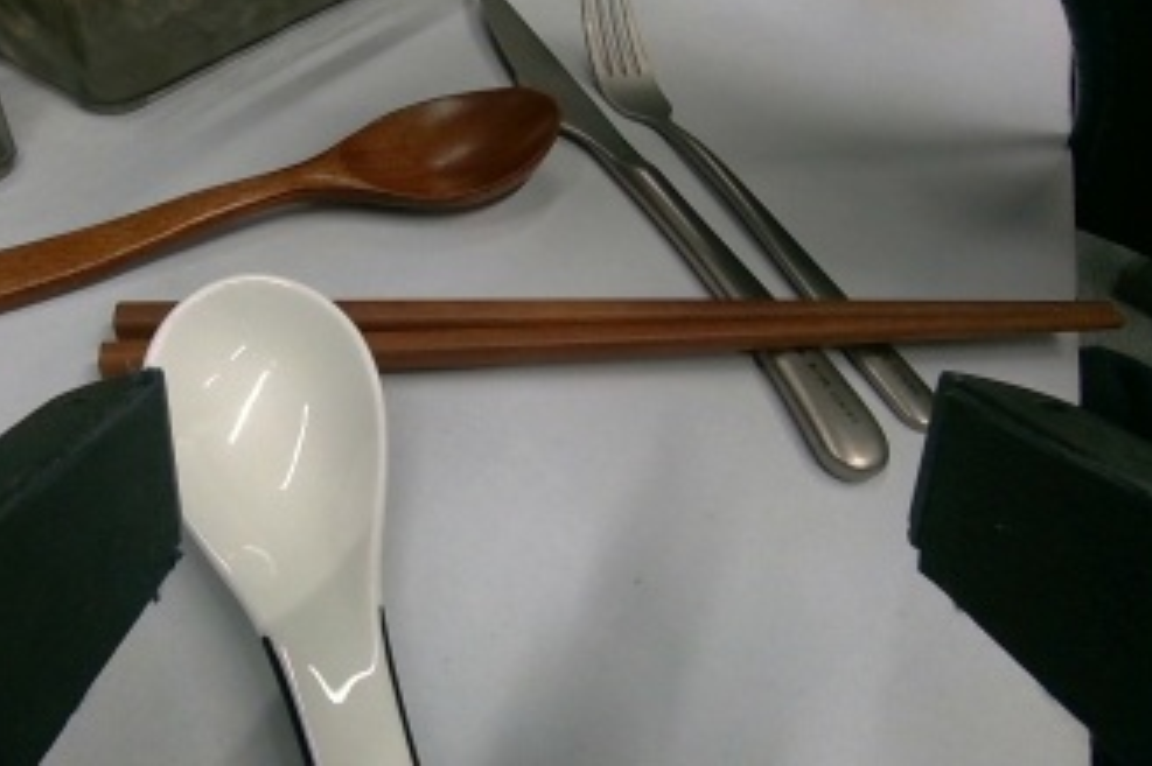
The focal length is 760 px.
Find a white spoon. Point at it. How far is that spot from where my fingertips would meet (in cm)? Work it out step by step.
Where the fingertips would meet: at (540, 396), depth ~ 11.4 cm
White spoon: at (278, 466), depth ~ 13.6 cm
Ahead = object depth - fingertip depth = 13.6 - 11.4 = 2.2 cm
Right of the fingertips ~ -4.5 cm
Down from the fingertips ~ 1.4 cm
Straight-line distance = sqrt(ahead**2 + right**2 + down**2) = sqrt(2.2**2 + (-4.5)**2 + 1.4**2) = 5.2 cm
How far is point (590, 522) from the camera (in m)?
0.151
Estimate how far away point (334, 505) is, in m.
0.133
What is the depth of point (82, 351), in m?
0.159
